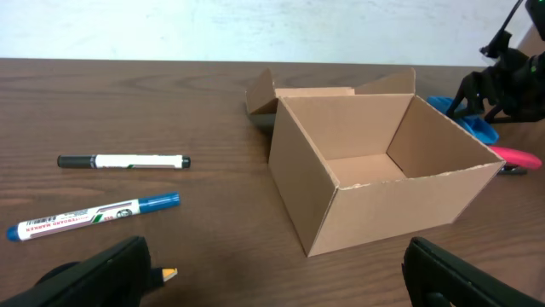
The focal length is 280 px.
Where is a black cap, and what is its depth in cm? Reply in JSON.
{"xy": [186, 160], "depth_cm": 32.7}
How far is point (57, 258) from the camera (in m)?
0.232
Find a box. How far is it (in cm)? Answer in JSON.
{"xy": [381, 170], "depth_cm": 38.5}
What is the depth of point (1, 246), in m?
0.234
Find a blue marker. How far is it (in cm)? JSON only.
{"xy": [32, 228], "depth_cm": 23.5}
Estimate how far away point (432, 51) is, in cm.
75.9
